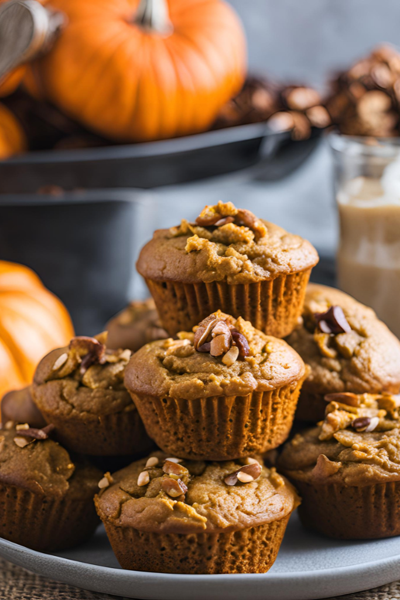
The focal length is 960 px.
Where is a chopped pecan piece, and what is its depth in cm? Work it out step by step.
Pixel: (332, 321)
Edges: (314, 316), (351, 327)
Size in the image = √((351 - 314)² + (327 - 316)²) = 39 px
Physical size ≈ 1.6 cm
Distance = focal length × physical size / size in the image = 960 × 1.6 / 39 = 39.4 cm
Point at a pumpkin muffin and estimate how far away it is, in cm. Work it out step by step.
Pixel: (195, 515)
Edges: (98, 513), (289, 515)
Size in the image = √((289 - 98)² + (515 - 513)²) = 191 px
Physical size ≈ 7.1 cm
Distance = focal length × physical size / size in the image = 960 × 7.1 / 191 = 35.7 cm
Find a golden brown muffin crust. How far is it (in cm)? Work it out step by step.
Pixel: (196, 500)
Edges: (95, 500), (297, 498)
Size in the image = √((297 - 95)² + (500 - 498)²) = 202 px
Physical size ≈ 7.5 cm
Distance = focal length × physical size / size in the image = 960 × 7.5 / 202 = 35.6 cm
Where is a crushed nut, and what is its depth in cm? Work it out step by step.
Pixel: (343, 398)
Edges: (324, 396), (359, 400)
Size in the image = √((359 - 324)² + (400 - 396)²) = 35 px
Physical size ≈ 1.4 cm
Distance = focal length × physical size / size in the image = 960 × 1.4 / 35 = 38.4 cm
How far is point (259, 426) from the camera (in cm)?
36.9
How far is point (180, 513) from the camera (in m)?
0.35
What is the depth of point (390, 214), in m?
0.51
